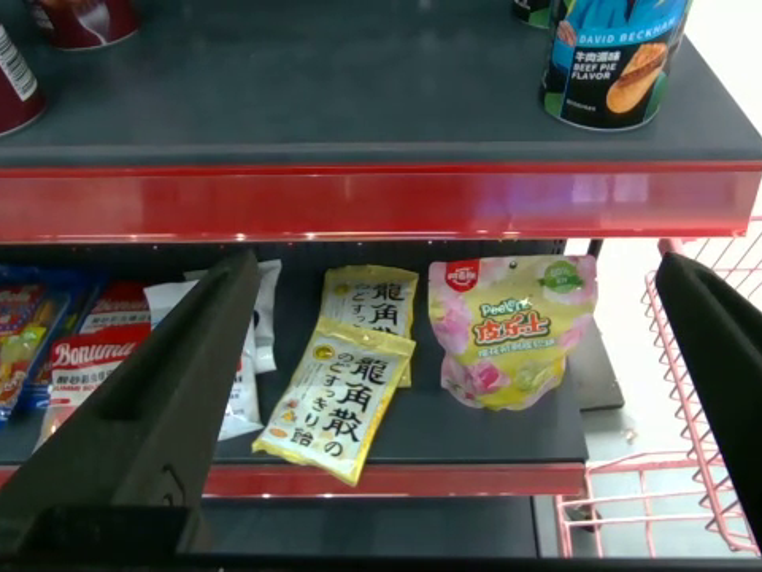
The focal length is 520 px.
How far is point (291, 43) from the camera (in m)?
0.365
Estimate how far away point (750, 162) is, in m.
0.274
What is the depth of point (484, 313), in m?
0.553
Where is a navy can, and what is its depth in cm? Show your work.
Position in the image: (616, 37)
Opposite edges: (552, 48), (669, 70)
Apparent span = sqrt((669 - 552)^2 + (70 - 48)^2) = 119 px
Physical span ≈ 6.0 cm
Depth = focal length * physical span / apparent span = 520 * 6.0 / 119 = 26.2 cm
